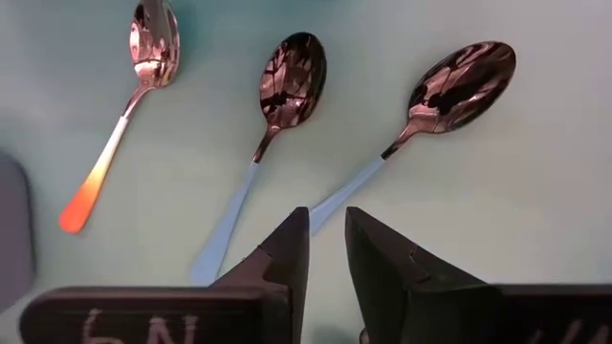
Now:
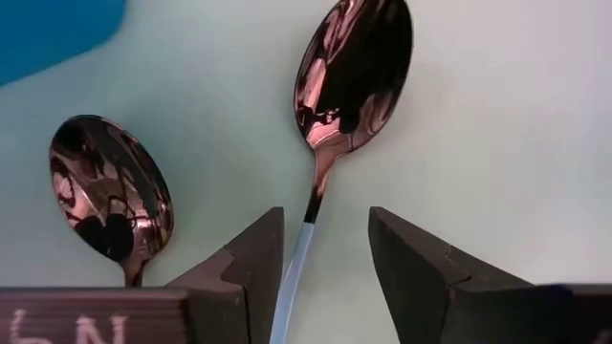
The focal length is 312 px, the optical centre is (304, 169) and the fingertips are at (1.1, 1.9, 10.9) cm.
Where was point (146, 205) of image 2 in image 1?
[309, 92]
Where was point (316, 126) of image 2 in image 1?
[419, 105]
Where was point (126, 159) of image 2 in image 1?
[318, 64]
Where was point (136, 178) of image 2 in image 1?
[315, 76]
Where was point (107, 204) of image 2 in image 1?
[290, 82]
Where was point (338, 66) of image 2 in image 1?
[455, 78]
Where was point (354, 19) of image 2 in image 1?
[478, 57]
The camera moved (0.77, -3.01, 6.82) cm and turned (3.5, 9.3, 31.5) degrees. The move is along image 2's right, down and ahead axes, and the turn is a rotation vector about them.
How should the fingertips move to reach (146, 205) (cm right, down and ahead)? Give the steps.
In image 1: (309, 92)
Lens distortion: small
Without the rotation = (309, 92) rotated by (-3.5, -9.3, -31.5) degrees = (224, 132)
Shift in x = 224 - 146 = 78 px
Pixels from centre = 224 - 304 = -80 px
Depth = (focal length * move right - pixels from centre * move ahead) / shift = (312 * 0.77 - (-80) * 6.82) / 78 = (240.24 - (-545.6)) / 78 = 785.84 / 78 = 10.1 cm
Right of the camera = (x - centre x) * depth / focal length = (146 - 304) * 10.1 / 312 = -5.1 cm
Down from the camera = (y - centre y) * depth / focal length = (205 - 169) * 10.1 / 312 = 1.2 cm
From the fingertips = (right, down, depth) - fingertips = (-5.1, 1.2, 10.1) - (1.1, 1.9, 10.9) = (-6.2, -0.7, -0.8) cm
Would the fingertips close on that exact spot? no
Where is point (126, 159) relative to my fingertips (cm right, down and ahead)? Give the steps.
In image 1: (318, 64)
Lens distortion: small
Without the rotation = (318, 64) rotated by (-3.5, -9.3, -31.5) degrees = (218, 104)
Shift in x = 218 - 126 = 92 px
Pixels from centre = 218 - 304 = -86 px
Depth = (focal length * move right - pixels from centre * move ahead) / shift = (312 * 0.77 - (-86) * 6.82) / 92 = (240.24 - (-586.52)) / 92 = 826.76 / 92 = 9.0 cm
Right of the camera = (x - centre x) * depth / focal length = (126 - 304) * 9.0 / 312 = -5.1 cm
Down from the camera = (y - centre y) * depth / focal length = (159 - 169) * 9.0 / 312 = -0.3 cm
From the fingertips = (right, down, depth) - fingertips = (-5.1, -0.3, 9.0) - (1.1, 1.9, 10.9) = (-6.2, -2.2, -1.9) cm
Would the fingertips close on that exact spot? no
